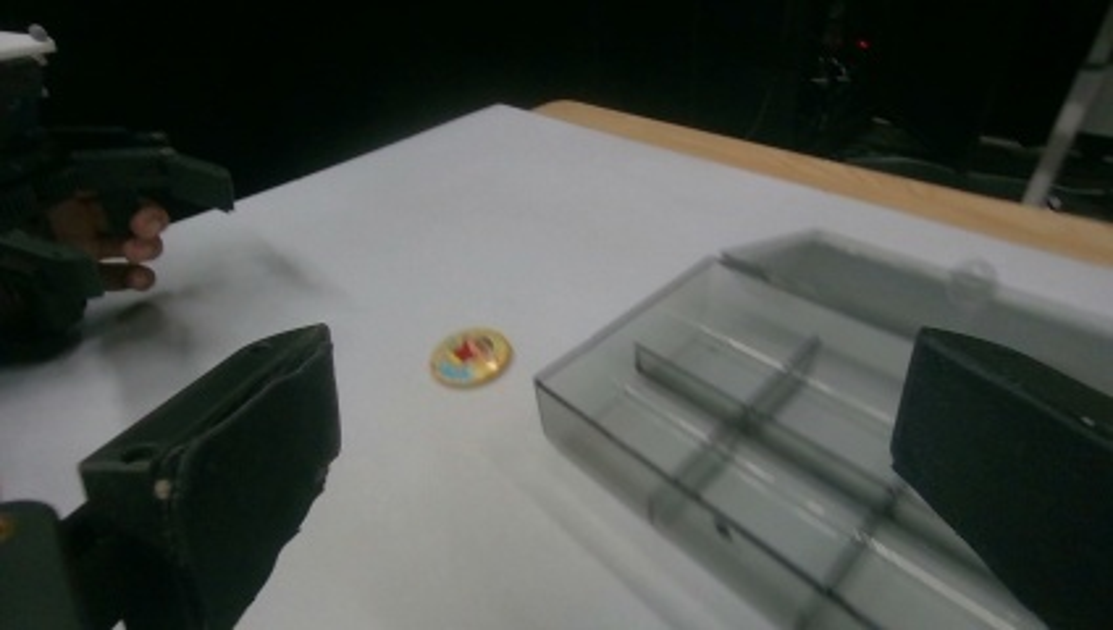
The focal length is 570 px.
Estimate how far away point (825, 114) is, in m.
1.78
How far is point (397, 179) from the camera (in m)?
0.52
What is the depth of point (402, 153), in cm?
57.5
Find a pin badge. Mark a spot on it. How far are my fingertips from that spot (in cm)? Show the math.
Where the fingertips would meet: at (600, 358), depth ≈ 11.2 cm
Pin badge: at (468, 360), depth ≈ 30.7 cm
Ahead = object depth − fingertip depth = 30.7 − 11.2 = 19.5 cm
Right of the fingertips ≈ -5.5 cm
Down from the fingertips ≈ 1.6 cm
Straight-line distance = √(ahead² + right² + down²) = √(19.5² + (-5.5)² + 1.6²) = 20.3 cm
